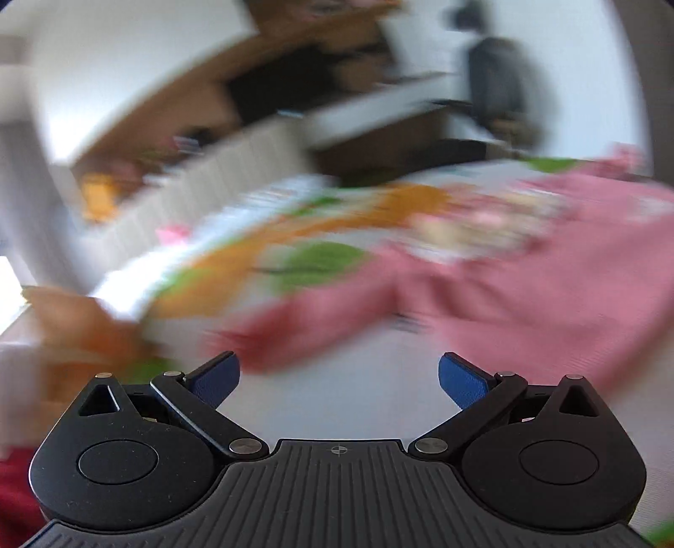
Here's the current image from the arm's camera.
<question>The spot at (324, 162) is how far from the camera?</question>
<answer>Roughly 195.8 centimetres from the viewpoint.</answer>
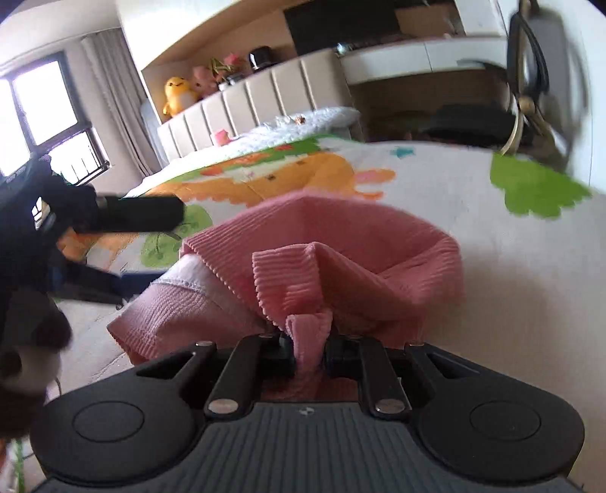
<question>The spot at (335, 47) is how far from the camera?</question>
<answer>Roughly 132.1 centimetres from the viewpoint.</answer>
